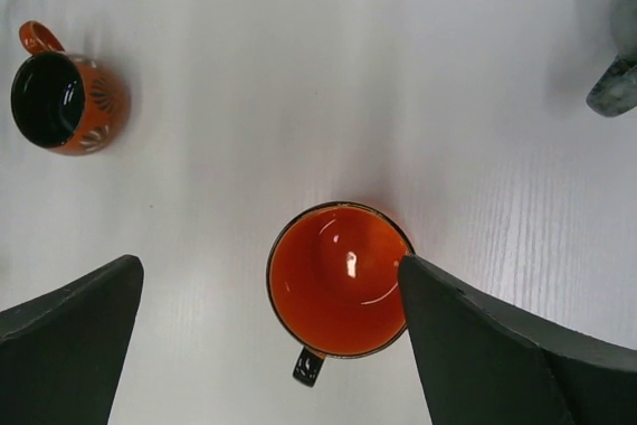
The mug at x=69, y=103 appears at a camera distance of 15 inches.
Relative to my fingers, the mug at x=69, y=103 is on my left.
